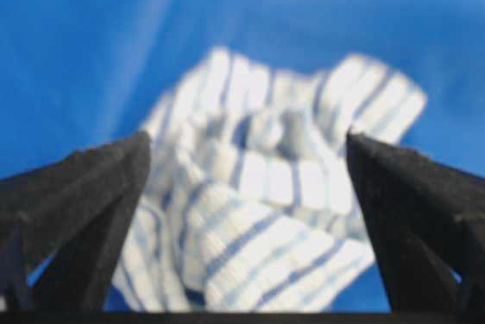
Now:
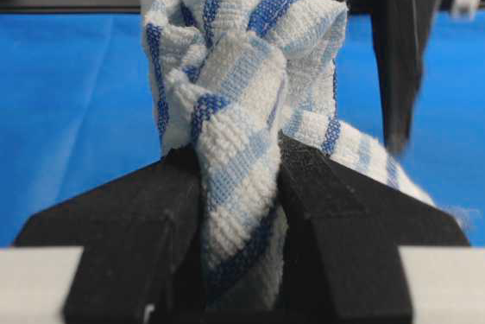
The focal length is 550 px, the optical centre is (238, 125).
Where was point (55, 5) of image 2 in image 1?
out of view
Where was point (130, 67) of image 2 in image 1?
out of view
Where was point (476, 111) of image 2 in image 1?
out of view
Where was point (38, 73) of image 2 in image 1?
out of view
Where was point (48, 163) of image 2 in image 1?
out of view
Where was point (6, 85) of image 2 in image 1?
out of view
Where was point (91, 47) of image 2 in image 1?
out of view
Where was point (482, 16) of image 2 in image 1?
out of view
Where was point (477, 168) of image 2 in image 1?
out of view
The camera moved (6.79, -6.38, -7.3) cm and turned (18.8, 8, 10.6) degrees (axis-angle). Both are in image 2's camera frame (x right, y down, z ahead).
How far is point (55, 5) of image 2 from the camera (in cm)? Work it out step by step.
In image 1: out of view, so can't triangulate
Estimated depth ≈ 72.3 cm
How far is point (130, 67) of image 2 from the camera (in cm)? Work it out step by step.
In image 1: out of view, so can't triangulate
Estimated depth ≈ 61.5 cm
